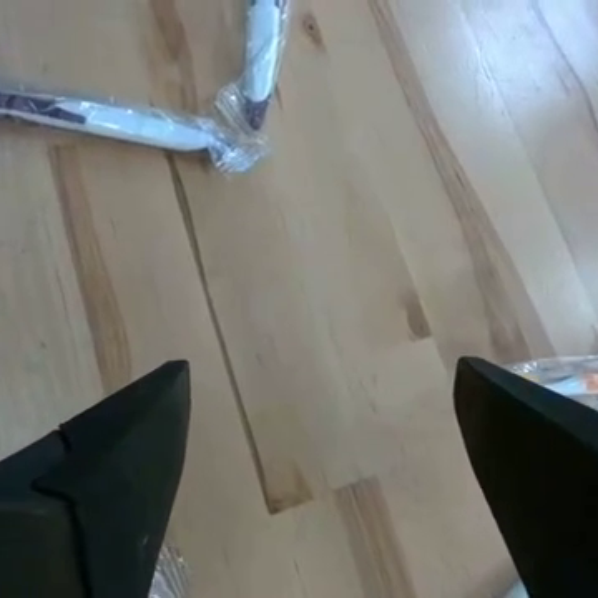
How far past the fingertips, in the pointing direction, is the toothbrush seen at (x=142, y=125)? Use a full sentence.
For the fingertips to be even with the toothbrush seen at (x=142, y=125), the arm must advance 124 millimetres.
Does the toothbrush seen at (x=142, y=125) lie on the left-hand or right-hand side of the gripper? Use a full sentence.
Relative to the gripper, the toothbrush seen at (x=142, y=125) is on the left.
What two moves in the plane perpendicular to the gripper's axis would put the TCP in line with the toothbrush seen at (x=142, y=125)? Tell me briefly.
Shift 66 millimetres left and 43 millimetres up.
